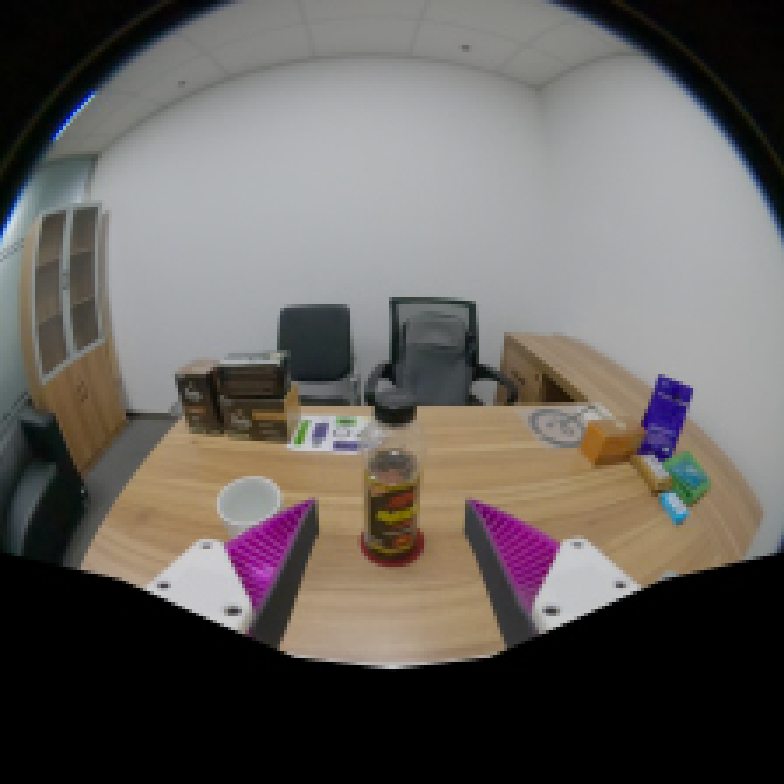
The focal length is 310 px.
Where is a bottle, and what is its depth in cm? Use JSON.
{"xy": [393, 446], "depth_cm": 27.8}
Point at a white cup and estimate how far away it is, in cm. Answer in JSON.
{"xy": [246, 502], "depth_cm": 36.5}
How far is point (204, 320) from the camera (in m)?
1.661
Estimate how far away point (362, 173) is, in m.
1.387
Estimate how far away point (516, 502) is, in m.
0.459
